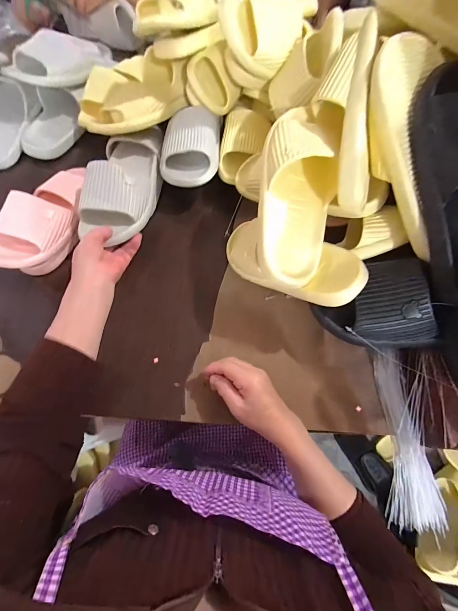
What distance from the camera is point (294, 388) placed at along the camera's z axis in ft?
1.373

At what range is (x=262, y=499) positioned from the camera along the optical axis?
274 millimetres

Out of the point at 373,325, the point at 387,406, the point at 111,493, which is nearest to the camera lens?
the point at 111,493

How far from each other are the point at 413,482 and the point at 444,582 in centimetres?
79.5

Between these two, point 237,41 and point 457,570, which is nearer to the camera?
point 237,41

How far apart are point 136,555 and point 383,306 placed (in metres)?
0.358

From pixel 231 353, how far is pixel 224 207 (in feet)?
0.998

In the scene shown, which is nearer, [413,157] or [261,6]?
[413,157]

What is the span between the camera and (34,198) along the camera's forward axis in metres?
0.460

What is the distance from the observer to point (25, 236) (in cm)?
45.9

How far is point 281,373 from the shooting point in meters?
0.429

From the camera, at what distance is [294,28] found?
1.435 ft

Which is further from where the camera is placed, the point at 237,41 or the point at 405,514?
the point at 237,41

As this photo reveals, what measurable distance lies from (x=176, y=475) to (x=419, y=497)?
1.106 feet

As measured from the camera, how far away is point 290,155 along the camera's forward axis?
0.355m

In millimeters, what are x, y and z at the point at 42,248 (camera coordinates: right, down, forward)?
(-299, -91, 456)

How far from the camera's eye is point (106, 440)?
848mm

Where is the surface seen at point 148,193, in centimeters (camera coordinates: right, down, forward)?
(-14.5, -20.1, 51.2)

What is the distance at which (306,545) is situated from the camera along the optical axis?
222 mm

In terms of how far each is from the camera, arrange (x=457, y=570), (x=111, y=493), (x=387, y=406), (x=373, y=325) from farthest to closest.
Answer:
(x=457, y=570) → (x=387, y=406) → (x=373, y=325) → (x=111, y=493)

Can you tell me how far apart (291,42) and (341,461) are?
126.2 centimetres

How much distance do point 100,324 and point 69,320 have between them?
0.041 m

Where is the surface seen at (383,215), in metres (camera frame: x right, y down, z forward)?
(0.213, -0.123, 0.391)
